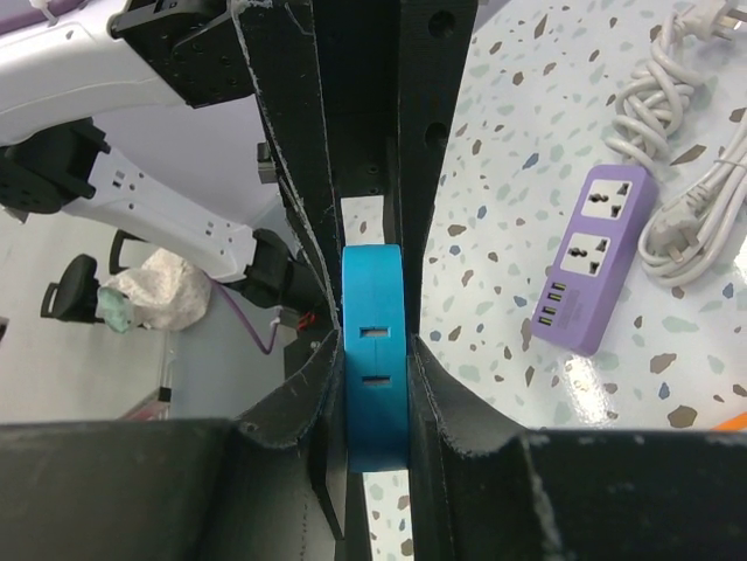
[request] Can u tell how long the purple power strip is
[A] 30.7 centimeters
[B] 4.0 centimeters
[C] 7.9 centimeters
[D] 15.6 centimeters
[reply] [D]
